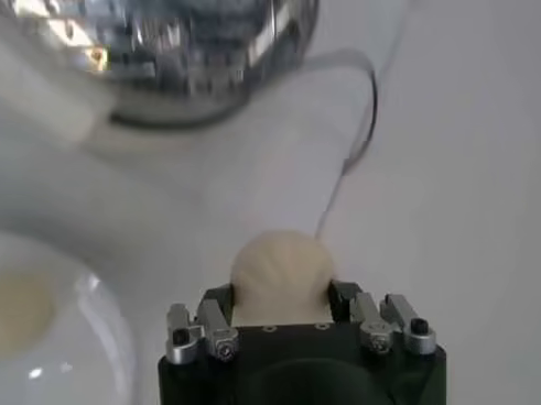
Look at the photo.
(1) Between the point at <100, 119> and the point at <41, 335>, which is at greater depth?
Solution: the point at <41, 335>
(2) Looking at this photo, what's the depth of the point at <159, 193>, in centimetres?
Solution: 47.5 cm
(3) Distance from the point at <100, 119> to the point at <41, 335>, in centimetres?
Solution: 26.3 cm
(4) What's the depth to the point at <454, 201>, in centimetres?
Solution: 53.1 cm
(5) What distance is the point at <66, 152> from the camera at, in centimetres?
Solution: 41.6 cm
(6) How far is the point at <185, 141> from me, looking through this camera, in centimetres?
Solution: 50.2 cm
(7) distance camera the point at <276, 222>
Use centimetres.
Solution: 57.4 cm
